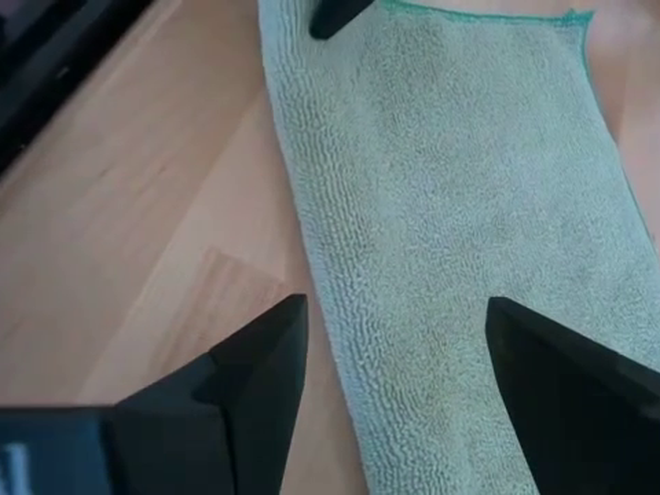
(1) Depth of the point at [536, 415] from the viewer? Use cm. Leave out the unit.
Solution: 8.4
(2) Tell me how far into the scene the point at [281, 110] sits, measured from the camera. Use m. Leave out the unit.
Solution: 0.174
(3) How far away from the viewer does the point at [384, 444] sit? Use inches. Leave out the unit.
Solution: 5.8
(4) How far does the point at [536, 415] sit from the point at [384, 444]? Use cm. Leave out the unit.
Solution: 7.6
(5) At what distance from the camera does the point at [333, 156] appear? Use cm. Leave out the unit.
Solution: 17.5
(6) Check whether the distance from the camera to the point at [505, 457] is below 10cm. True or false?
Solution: False.
